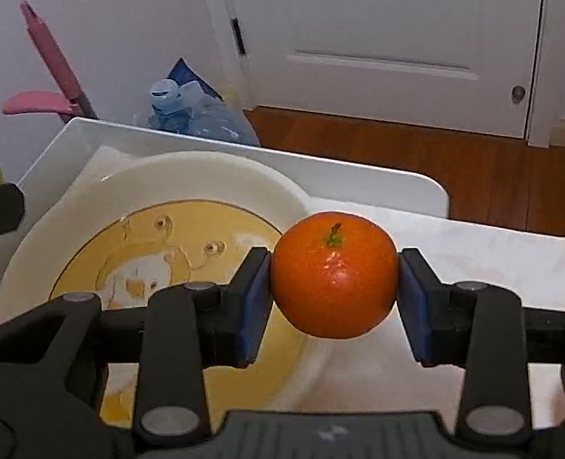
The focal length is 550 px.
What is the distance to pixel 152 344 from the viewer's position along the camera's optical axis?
0.082 metres

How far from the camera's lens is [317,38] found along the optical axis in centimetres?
130.9

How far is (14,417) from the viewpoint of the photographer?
6.0 cm

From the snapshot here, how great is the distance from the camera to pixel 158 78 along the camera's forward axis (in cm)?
122.6

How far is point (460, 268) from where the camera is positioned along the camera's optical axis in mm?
296

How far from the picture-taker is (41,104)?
0.550m

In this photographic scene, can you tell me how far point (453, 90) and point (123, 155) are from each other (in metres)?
1.082

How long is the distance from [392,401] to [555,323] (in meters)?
0.182

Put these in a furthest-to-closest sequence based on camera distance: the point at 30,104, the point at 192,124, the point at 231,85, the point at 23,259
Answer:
the point at 231,85
the point at 192,124
the point at 30,104
the point at 23,259

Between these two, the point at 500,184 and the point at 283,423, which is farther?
the point at 500,184

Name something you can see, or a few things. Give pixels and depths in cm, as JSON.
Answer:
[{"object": "small orange mandarin", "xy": [335, 275], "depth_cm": 12.8}, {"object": "white tray table", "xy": [249, 156], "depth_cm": 33.5}]

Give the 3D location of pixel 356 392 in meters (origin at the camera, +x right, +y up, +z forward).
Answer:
(0.035, -0.083, 0.267)

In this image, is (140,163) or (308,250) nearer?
(308,250)

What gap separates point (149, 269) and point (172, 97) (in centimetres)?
64.0

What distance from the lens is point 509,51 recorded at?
1.128 metres

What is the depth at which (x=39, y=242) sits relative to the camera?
32.3 centimetres

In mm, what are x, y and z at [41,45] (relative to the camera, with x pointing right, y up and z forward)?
(-236, 168, 476)

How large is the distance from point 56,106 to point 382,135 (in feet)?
3.395
